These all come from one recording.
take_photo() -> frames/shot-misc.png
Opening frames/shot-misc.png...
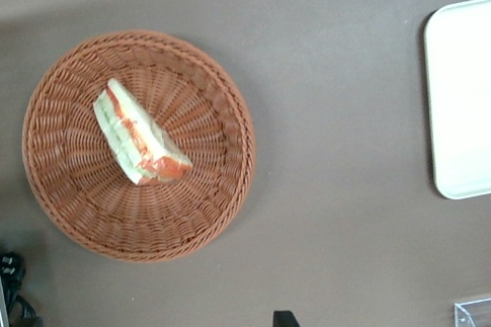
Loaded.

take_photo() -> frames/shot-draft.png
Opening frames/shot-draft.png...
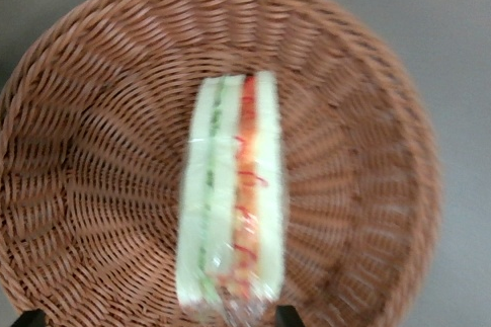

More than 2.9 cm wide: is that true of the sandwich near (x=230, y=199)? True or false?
True.
